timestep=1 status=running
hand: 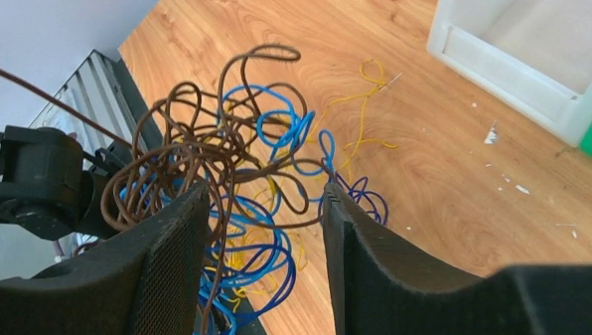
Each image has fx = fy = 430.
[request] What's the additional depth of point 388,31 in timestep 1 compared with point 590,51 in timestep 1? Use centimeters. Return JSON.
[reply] {"answer_cm": 9.0}
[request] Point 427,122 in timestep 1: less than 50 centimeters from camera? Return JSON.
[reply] {"answer": true}
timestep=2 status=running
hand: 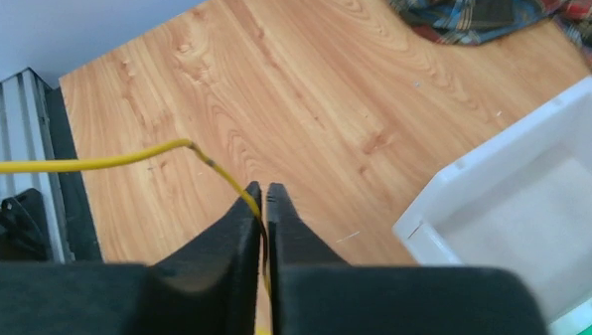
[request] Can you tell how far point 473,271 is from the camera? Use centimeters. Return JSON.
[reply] {"answer_cm": 3.5}
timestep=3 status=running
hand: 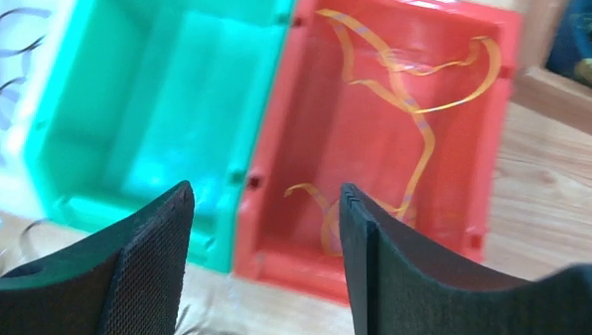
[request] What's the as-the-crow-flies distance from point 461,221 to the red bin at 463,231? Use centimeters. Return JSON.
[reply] {"answer_cm": 0.6}
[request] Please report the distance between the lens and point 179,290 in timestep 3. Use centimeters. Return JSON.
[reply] {"answer_cm": 13.1}
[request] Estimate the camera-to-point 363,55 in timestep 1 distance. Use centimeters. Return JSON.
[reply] {"answer_cm": 38.0}
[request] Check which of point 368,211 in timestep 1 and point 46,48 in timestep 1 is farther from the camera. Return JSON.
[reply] {"answer": "point 46,48 in timestep 1"}
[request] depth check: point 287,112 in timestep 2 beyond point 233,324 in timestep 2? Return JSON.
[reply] {"answer": true}
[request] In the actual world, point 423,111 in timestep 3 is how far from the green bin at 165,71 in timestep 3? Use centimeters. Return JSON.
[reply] {"answer_cm": 18.6}
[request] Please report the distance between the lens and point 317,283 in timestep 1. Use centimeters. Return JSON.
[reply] {"answer_cm": 33.7}
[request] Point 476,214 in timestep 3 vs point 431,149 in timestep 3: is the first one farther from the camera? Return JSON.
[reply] {"answer": false}
